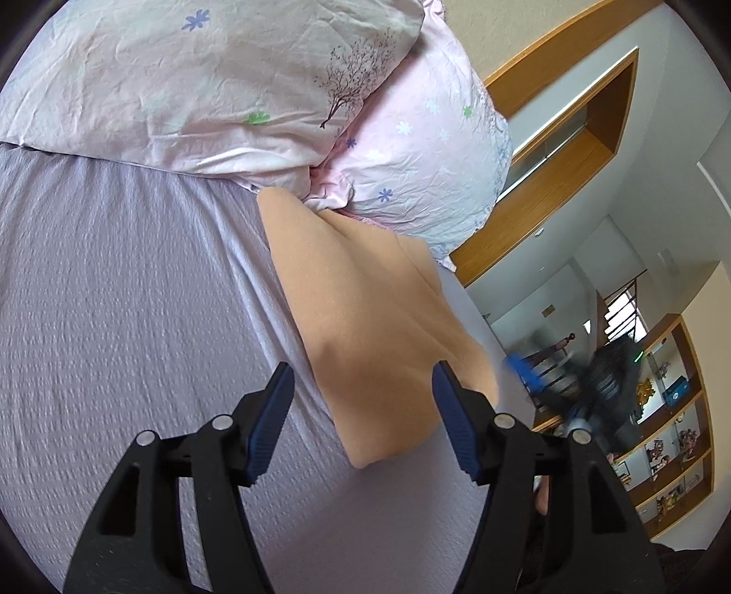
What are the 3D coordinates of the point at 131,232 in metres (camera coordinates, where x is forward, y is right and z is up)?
(0.130, -0.149, 0.040)

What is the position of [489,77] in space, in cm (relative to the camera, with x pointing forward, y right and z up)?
(40.5, 25.1, 44.0)

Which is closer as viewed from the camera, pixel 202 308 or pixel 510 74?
pixel 202 308

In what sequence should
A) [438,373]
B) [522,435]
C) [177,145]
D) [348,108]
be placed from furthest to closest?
[348,108]
[177,145]
[438,373]
[522,435]

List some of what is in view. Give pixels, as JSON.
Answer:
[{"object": "small tan garment", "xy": [365, 320]}, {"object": "lilac bed sheet", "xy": [113, 296]}]

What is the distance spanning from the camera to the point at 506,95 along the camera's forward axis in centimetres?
46.1

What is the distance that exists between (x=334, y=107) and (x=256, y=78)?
0.332 ft

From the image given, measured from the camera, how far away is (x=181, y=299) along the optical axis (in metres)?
0.14

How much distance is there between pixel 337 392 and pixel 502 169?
1.634 feet

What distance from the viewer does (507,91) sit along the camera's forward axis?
1.477 ft

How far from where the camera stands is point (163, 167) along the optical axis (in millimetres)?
174

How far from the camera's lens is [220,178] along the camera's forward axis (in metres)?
0.23

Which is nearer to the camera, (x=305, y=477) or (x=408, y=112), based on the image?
(x=305, y=477)

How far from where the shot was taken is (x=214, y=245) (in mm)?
182

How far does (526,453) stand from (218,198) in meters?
0.27

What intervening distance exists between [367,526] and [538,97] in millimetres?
901

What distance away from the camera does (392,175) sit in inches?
14.12

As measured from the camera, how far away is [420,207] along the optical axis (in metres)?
0.43
